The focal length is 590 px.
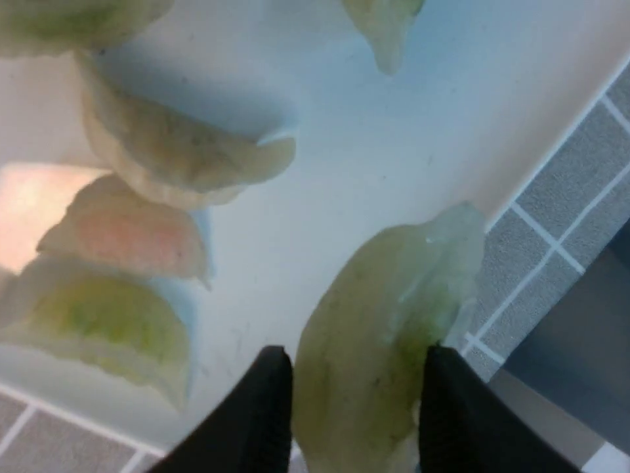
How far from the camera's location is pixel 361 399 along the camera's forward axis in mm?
107

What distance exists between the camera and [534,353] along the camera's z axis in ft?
1.254

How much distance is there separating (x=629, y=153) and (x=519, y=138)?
0.058 m

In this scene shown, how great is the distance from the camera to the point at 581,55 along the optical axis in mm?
189

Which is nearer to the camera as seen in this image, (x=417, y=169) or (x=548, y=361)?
(x=417, y=169)

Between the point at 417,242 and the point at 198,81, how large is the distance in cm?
8.5

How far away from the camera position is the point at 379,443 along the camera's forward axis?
108 millimetres

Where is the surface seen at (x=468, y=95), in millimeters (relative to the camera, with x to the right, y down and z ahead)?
(49, -45, 187)

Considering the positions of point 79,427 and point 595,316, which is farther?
point 595,316

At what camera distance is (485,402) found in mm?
91

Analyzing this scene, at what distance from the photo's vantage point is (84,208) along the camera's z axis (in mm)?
165

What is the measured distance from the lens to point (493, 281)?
8.86 inches

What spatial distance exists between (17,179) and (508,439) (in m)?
0.140

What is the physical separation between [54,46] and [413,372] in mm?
116

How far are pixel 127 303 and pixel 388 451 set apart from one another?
0.090 m

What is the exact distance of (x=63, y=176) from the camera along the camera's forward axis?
0.164 meters

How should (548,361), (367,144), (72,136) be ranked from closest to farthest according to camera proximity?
1. (72,136)
2. (367,144)
3. (548,361)

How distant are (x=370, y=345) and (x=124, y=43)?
0.103 meters

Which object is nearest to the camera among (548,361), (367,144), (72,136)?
(72,136)

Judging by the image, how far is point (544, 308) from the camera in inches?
9.35

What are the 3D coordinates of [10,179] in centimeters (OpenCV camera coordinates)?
(-8.0, -1.5, 16.1)

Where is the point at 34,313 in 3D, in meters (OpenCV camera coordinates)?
(-0.074, 0.020, 0.161)

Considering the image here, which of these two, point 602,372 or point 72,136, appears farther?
point 602,372
